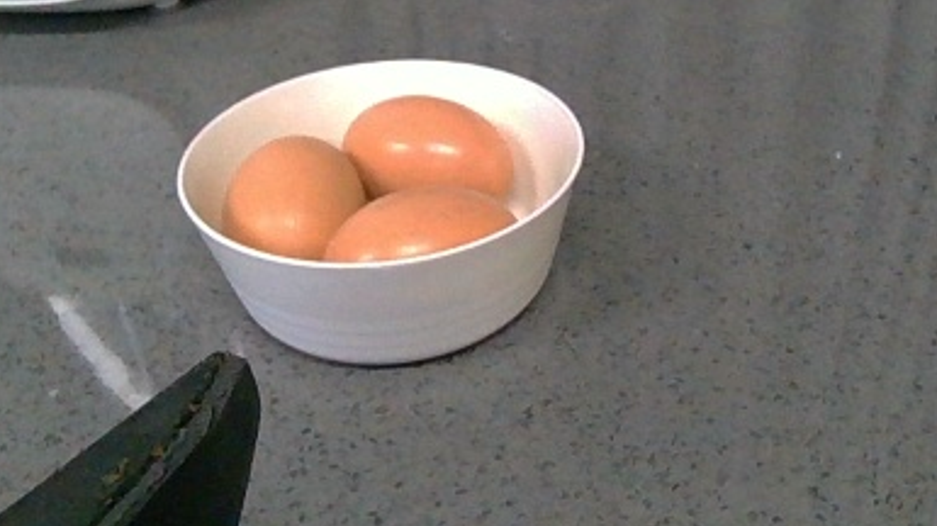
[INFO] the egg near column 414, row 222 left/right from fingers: left 46 millimeters
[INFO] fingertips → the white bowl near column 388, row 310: 162 millimeters
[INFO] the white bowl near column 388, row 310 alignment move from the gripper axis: left 52 millimeters, down 90 millimeters
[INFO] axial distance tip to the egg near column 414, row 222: 141 millimeters
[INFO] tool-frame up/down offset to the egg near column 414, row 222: down 74 millimeters
